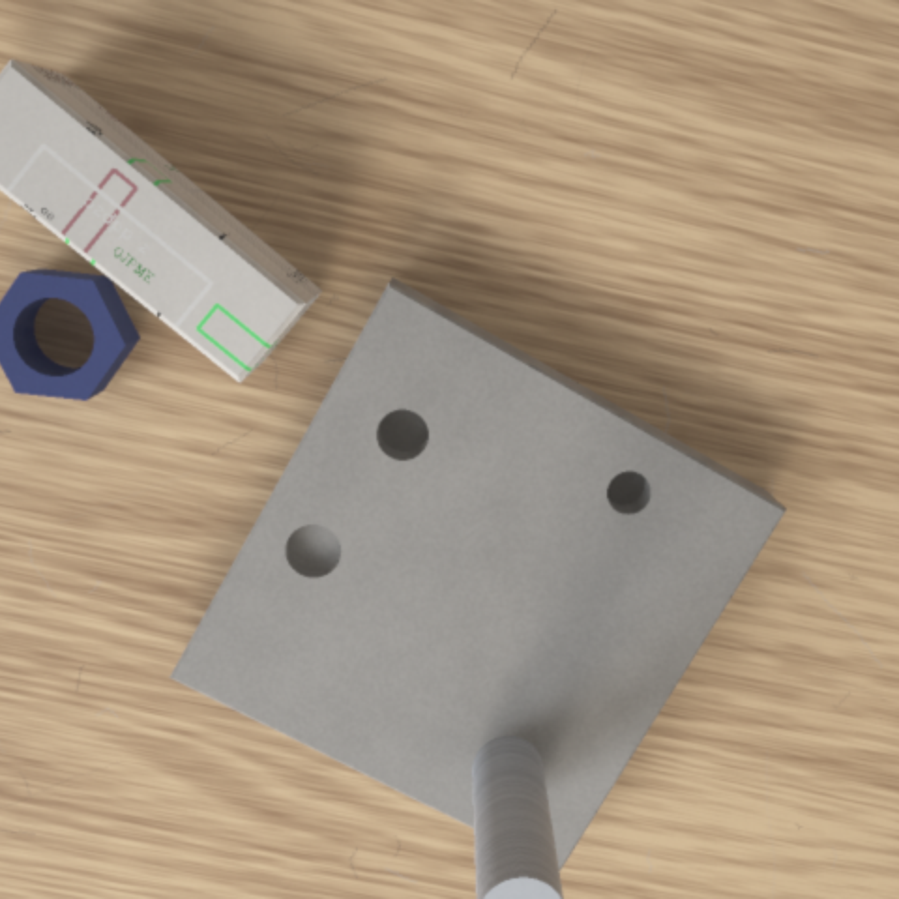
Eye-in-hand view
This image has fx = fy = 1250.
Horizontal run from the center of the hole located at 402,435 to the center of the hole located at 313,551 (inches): 1.0
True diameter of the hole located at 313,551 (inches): 0.4
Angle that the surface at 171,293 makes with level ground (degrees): 0
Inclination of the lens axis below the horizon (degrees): 78
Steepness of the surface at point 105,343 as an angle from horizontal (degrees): 0
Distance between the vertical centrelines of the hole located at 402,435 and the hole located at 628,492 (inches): 1.5
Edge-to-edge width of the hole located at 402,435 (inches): 0.3
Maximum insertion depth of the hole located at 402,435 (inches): 0.3
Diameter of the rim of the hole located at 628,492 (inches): 0.3
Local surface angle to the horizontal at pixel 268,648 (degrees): 0
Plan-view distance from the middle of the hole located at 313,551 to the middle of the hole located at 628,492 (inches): 2.1
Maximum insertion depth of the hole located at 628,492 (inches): 0.3
